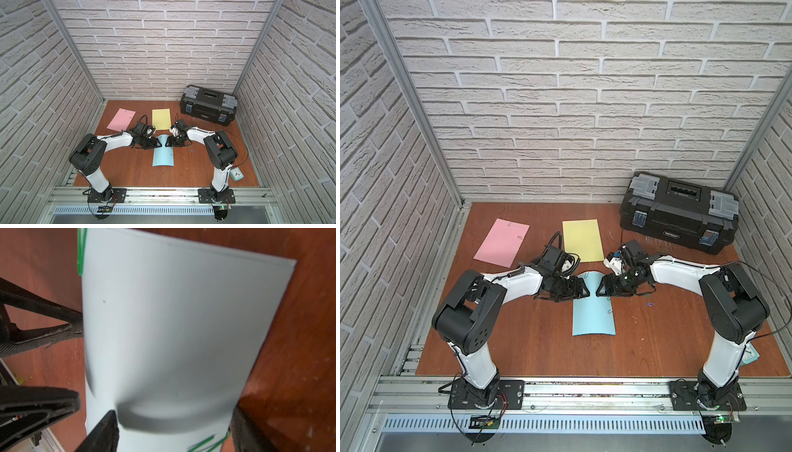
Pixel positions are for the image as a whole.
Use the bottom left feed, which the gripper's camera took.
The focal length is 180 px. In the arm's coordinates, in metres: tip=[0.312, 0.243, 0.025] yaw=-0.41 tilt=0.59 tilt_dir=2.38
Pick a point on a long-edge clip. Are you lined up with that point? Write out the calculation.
Long-edge clip: pixel (206, 448)
Where the gripper would land: (183, 412)
Offset right in the picture ~ 0.013 m
Offset up in the picture ~ -0.024 m
Picture right, in the arm's axes = (cos(yaw), sin(yaw)) = (cos(-0.41), sin(-0.41)) = (0.917, -0.399)
Picture up, in the arm's axes = (-sin(yaw), cos(yaw)) = (0.399, 0.917)
Move = offset right * picture right + offset up * picture up = 0.013 * (0.917, -0.399) + (-0.024) * (0.399, 0.917) = (0.002, -0.027) m
New position = tip + move = (0.312, 0.243) + (0.002, -0.027) = (0.314, 0.216) m
Length of the move = sqrt(0.002**2 + (-0.027)**2) = 0.027 m
Lined up (within 0.02 m)? 0.027 >= 0.02, so no
